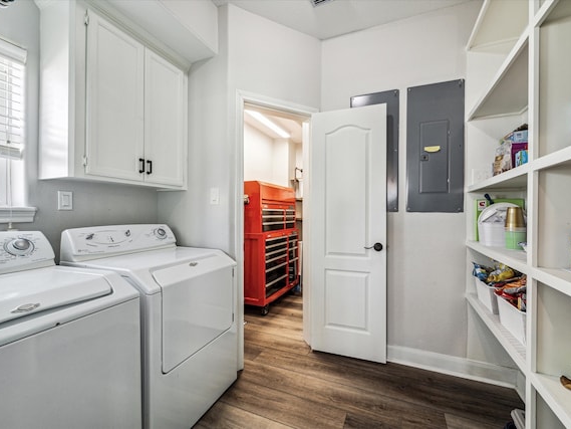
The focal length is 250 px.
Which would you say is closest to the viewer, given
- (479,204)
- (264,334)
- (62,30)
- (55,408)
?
(55,408)

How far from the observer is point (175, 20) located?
1.66 meters

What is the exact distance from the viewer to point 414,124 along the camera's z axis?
2014mm

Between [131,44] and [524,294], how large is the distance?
104 inches

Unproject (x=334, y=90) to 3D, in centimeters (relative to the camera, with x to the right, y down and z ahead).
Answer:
(46, -113, 229)

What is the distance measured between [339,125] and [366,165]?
1.36 feet

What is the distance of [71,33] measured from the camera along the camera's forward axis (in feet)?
4.54

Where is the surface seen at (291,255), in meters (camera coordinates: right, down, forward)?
(0.11, 0.66, 4.05)

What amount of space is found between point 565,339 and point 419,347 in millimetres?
1356

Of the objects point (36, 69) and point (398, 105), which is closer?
point (36, 69)

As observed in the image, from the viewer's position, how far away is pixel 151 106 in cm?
181

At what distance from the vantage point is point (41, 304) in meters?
0.90

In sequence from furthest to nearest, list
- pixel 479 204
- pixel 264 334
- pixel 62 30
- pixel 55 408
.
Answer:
pixel 264 334 → pixel 479 204 → pixel 62 30 → pixel 55 408

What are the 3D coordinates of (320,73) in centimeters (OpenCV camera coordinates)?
(33, -131, 234)

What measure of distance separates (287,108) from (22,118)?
5.55 ft

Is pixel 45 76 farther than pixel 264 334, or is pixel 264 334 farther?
pixel 264 334

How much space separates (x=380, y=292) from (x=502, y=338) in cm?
89

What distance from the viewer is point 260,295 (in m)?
3.01

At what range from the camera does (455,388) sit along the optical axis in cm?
174

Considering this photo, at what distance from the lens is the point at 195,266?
155cm

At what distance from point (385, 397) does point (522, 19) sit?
8.27 ft

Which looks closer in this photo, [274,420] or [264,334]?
[274,420]

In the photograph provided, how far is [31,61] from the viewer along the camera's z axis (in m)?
1.47
